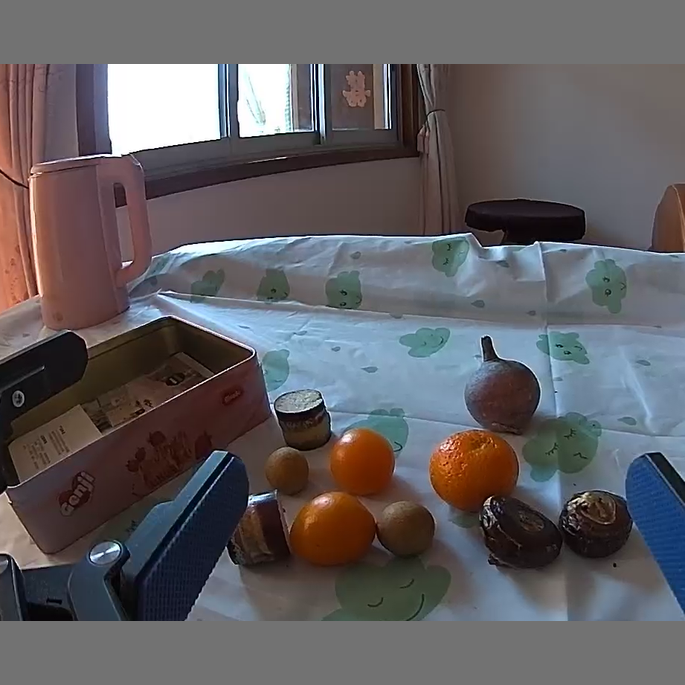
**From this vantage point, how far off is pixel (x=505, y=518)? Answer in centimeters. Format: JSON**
{"estimate_cm": 17.9}

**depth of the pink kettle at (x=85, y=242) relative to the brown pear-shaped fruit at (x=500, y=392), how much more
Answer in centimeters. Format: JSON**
{"estimate_cm": 25.3}

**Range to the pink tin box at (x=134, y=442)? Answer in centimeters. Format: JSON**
{"estimate_cm": 24.7}

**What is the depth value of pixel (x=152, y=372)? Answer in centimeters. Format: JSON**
{"estimate_cm": 40.2}

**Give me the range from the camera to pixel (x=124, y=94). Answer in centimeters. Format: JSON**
{"estimate_cm": 119.5}

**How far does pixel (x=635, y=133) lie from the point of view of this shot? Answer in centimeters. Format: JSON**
{"estimate_cm": 182.7}

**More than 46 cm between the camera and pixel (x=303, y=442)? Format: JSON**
{"estimate": false}

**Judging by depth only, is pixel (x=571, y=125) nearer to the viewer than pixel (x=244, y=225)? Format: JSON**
{"estimate": false}

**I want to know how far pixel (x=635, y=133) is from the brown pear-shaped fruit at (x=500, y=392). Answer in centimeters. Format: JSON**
{"estimate_cm": 237.2}

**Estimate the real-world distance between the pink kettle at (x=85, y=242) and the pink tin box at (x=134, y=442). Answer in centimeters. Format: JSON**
{"estimate_cm": 39.0}

